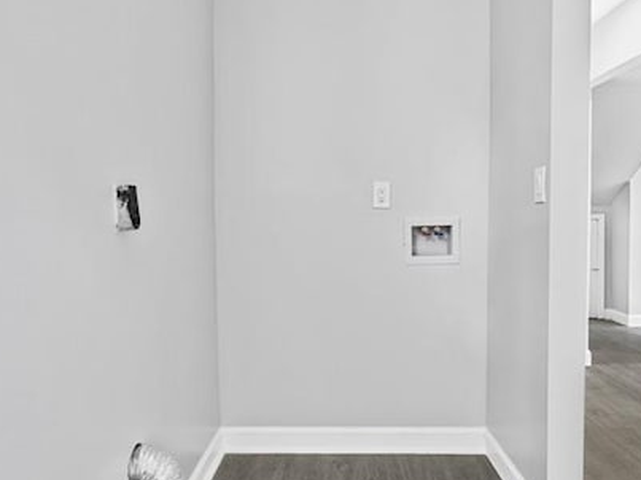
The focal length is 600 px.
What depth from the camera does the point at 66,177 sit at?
1302 mm

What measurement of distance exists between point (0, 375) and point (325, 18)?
7.47 feet

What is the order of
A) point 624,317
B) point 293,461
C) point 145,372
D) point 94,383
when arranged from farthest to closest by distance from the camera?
point 624,317 > point 293,461 > point 145,372 > point 94,383

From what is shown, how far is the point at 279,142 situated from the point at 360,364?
114 cm

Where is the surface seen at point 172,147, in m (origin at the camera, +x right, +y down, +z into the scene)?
(-0.52, -0.33, 2.13)

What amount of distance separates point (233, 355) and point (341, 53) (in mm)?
1539

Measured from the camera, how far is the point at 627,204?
21.0 ft

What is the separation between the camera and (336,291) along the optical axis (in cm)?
291

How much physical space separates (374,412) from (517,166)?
1352mm

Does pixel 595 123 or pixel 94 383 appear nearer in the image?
pixel 94 383

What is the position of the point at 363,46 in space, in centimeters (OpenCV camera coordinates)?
(20, -92, 283)

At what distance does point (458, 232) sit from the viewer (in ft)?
9.38

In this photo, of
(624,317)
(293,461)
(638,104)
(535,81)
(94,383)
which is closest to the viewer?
(94,383)

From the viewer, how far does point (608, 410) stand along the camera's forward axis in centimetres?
351

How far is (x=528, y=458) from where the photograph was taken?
2.29m

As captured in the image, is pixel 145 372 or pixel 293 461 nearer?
pixel 145 372

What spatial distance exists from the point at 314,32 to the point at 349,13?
0.62 ft

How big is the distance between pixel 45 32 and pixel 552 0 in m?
1.62

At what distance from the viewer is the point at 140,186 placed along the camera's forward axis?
1.80 meters

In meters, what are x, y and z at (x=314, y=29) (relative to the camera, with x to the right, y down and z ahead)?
(-0.03, -1.00, 2.84)

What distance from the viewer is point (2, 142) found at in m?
1.05

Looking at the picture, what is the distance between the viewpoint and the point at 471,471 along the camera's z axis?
8.82ft

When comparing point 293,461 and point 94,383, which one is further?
point 293,461
